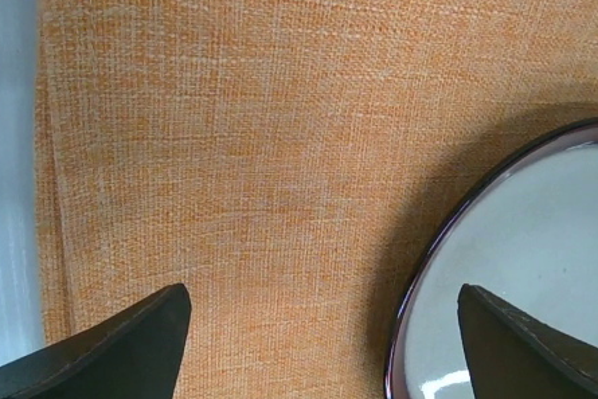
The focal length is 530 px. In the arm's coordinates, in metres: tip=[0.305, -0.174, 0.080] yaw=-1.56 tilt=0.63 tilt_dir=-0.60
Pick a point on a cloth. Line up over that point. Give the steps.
Cloth: pixel (277, 89)
Going straight down, the gripper lands at: (264, 228)
Error right in the picture ≈ 0.007 m
Error up in the picture ≈ 0.051 m
Picture right, in the arm's axes = (cos(yaw), sin(yaw)) = (cos(-1.56), sin(-1.56)) = (0.011, -1.000)
Picture up, in the arm's axes = (-sin(yaw), cos(yaw)) = (1.000, 0.011)
Move = error right × picture right + error up × picture up = 0.007 × (0.011, -1.000) + 0.051 × (1.000, 0.011) = (0.051, -0.006) m
Target = tip + move = (0.305, -0.174) + (0.051, -0.006) = (0.356, -0.180) m
Distance to move = √(0.051² + (-0.006)²) = 0.051 m
Already lined up (within 0.02 m)? 0.051 ≥ 0.02, so no
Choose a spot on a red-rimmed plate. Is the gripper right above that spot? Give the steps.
Red-rimmed plate: pixel (590, 230)
Going straight down, the gripper lands at: (264, 228)
Error right in the picture ≈ 0.165 m
Error up in the picture ≈ -0.024 m
Picture right, in the arm's axes = (cos(yaw), sin(yaw)) = (cos(-1.56), sin(-1.56)) = (0.011, -1.000)
Picture up, in the arm's axes = (-sin(yaw), cos(yaw)) = (1.000, 0.011)
Move = error right × picture right + error up × picture up = 0.165 × (0.011, -1.000) + (-0.024) × (1.000, 0.011) = (-0.022, -0.165) m
Target = tip + move = (0.305, -0.174) + (-0.022, -0.165) = (0.283, -0.339) m
Distance to move = √((-0.022)² + (-0.165)²) = 0.166 m
Lined up (within 0.02 m)? 0.166 ≥ 0.02, so no
